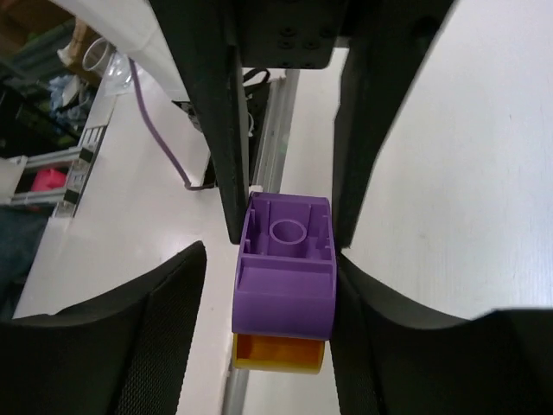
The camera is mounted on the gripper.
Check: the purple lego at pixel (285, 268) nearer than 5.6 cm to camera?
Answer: nope
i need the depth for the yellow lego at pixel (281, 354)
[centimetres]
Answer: roughly 12.4 cm
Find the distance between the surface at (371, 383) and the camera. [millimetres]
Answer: roughly 72 mm
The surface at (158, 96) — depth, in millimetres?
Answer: roughly 773 mm
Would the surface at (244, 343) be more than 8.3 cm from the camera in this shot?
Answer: yep
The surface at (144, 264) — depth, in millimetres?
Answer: roughly 601 mm
